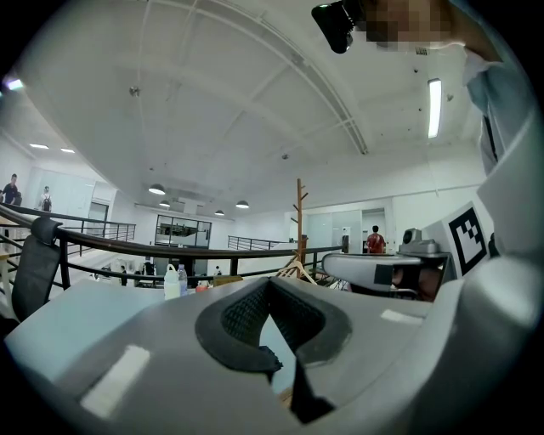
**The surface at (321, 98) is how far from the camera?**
Depth: 71 in.

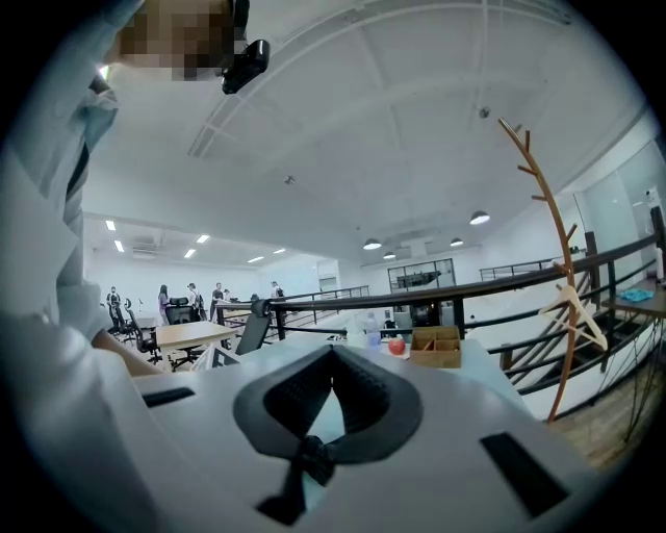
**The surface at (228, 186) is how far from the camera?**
Depth: 99 in.

